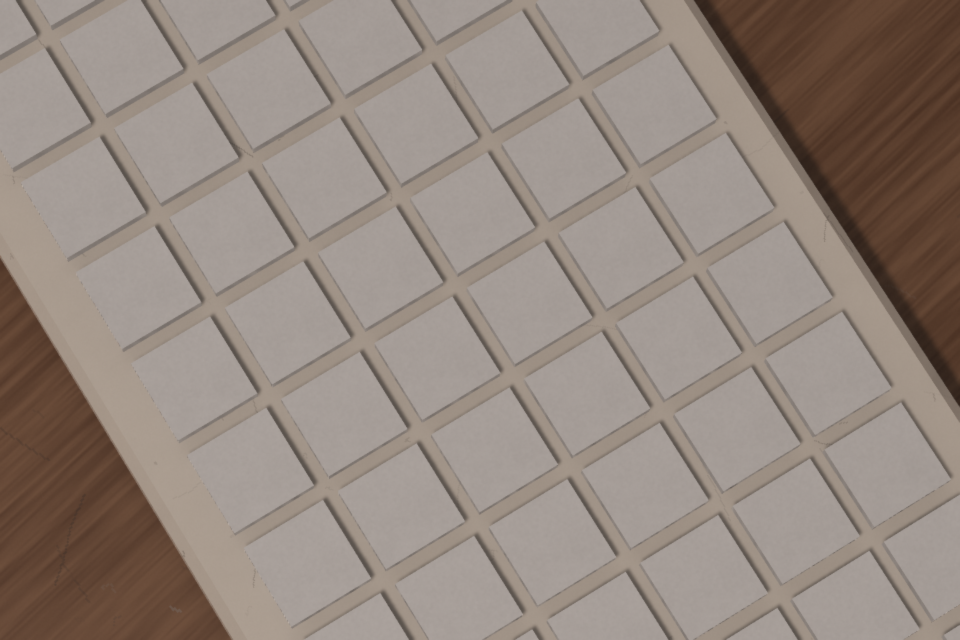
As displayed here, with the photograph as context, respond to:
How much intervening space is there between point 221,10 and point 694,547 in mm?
127

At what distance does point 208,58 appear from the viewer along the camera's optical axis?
62.6cm

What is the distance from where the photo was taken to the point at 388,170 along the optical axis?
62.3 cm

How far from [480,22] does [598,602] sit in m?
0.107

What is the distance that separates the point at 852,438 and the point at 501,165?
7.9cm

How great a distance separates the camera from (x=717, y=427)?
2.008 ft

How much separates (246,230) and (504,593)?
0.078 meters

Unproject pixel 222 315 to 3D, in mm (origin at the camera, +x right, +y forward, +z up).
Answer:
(-45, 617, 1)

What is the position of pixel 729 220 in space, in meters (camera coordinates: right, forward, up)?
(0.044, 0.620, 0.018)

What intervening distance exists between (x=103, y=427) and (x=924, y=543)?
0.477 ft

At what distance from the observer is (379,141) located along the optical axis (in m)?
0.621

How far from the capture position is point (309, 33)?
625 mm

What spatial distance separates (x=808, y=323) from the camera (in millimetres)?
619

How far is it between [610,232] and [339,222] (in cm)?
4.8

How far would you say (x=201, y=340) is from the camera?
61.3 centimetres

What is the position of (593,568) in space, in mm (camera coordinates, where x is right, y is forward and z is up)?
(20, 606, -43)

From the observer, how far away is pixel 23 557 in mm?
621

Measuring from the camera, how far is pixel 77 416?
0.626m
